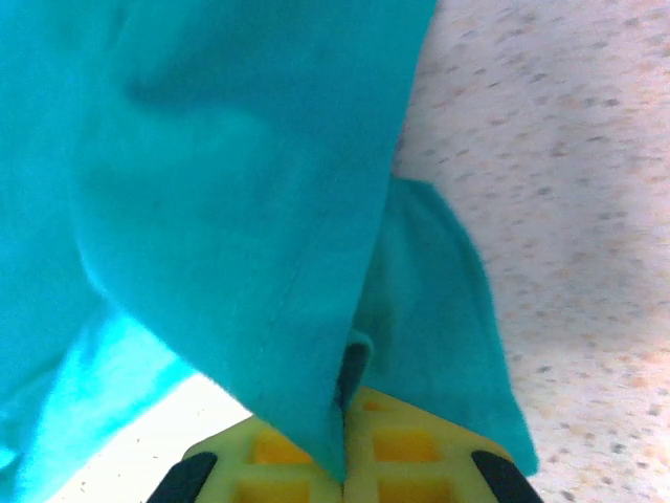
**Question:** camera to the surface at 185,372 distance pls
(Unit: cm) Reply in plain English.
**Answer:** The distance between the lens and the surface at 185,372 is 15.0cm.

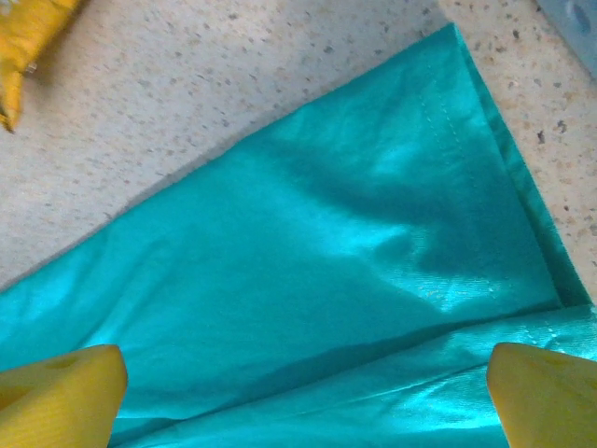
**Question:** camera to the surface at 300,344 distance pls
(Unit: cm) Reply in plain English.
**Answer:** The distance between the lens and the surface at 300,344 is 17.3cm.

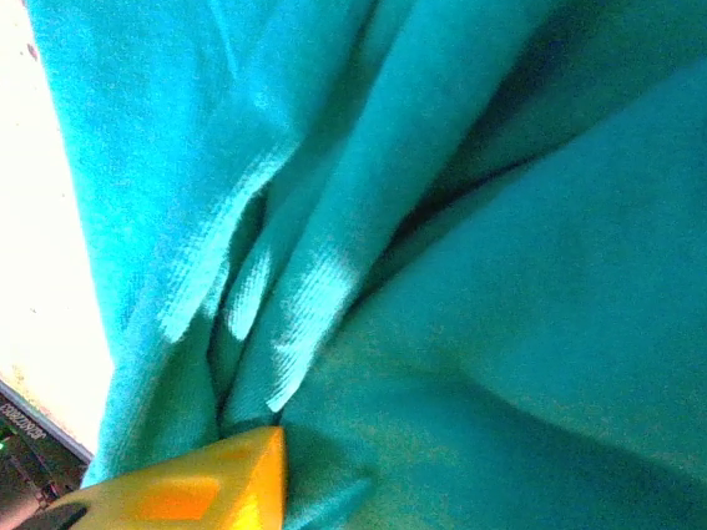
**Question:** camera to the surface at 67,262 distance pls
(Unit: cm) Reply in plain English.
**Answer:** The distance between the lens and the surface at 67,262 is 16.7cm.

